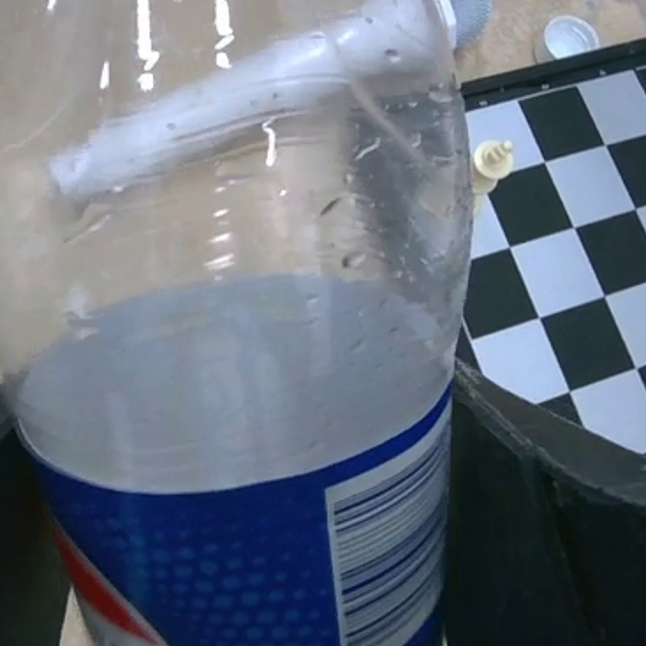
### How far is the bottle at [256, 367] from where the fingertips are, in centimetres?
The distance from the fingertips to the bottle at [256, 367] is 7.1 cm.

